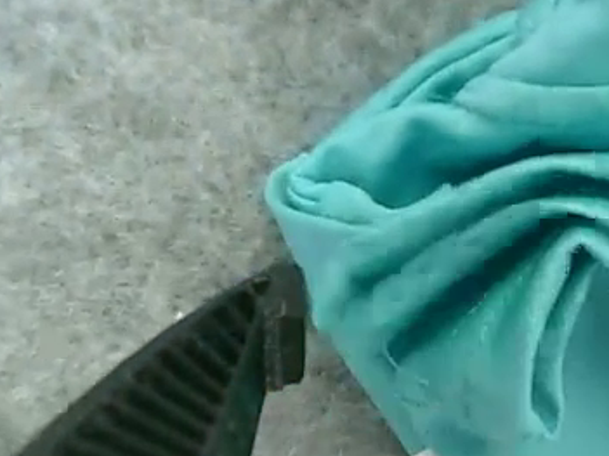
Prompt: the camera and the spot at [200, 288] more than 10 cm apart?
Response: yes

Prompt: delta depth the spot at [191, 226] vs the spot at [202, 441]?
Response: roughly 7.2 cm

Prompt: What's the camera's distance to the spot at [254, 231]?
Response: roughly 16.6 cm

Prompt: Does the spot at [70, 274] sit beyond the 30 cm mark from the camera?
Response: no

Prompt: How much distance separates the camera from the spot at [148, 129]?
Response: roughly 15.9 cm

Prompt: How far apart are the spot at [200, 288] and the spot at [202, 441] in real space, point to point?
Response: roughly 7.8 cm

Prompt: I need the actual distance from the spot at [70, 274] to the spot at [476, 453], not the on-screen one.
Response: roughly 9.1 cm

